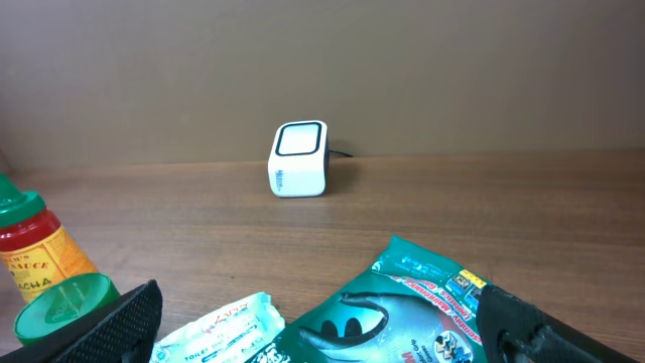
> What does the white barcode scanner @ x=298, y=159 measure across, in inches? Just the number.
3.7
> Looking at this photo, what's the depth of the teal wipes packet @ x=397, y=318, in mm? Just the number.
264
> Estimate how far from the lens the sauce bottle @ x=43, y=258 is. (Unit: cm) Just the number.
27.9
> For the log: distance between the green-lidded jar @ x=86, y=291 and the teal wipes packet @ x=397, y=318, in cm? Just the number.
25.1
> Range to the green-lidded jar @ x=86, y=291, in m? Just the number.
0.259
